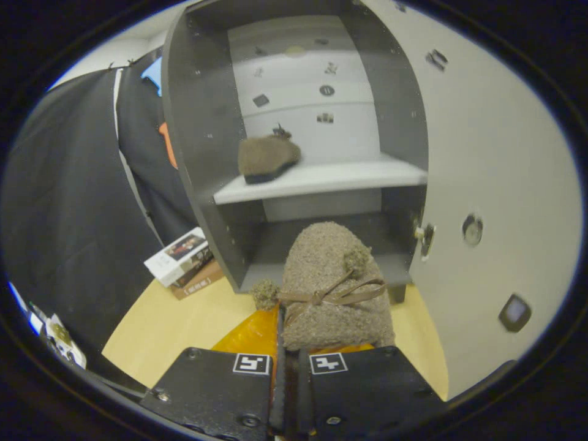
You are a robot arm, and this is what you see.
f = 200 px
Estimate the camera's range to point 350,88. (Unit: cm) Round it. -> 38 centimeters
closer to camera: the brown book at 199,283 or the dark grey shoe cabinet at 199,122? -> the dark grey shoe cabinet
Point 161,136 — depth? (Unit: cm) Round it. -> 66 centimeters
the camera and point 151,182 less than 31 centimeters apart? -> nope
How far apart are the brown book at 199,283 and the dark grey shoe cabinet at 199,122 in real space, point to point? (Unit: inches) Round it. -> 21 inches
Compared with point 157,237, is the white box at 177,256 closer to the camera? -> yep
